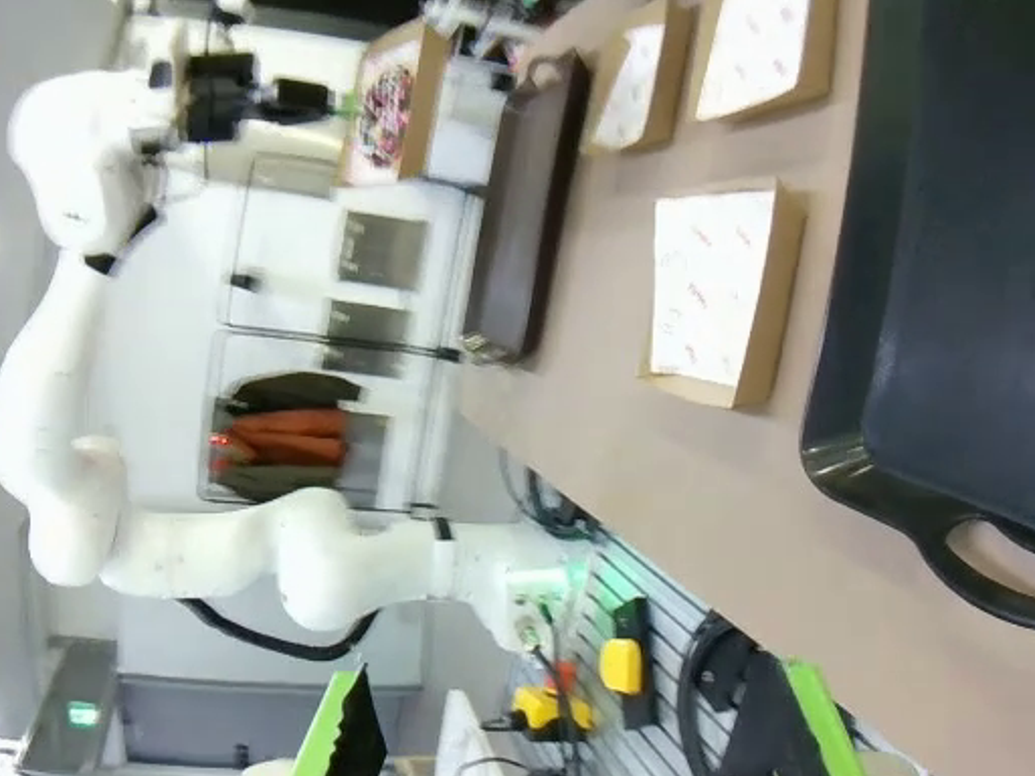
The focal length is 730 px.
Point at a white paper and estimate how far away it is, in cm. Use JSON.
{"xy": [710, 237], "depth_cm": 49.7}
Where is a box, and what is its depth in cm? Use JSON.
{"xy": [769, 51], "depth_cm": 45.4}
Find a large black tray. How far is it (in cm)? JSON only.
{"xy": [1011, 368], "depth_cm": 27.9}
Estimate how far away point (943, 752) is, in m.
0.301
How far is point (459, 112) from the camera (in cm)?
405.5
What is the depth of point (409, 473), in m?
4.408
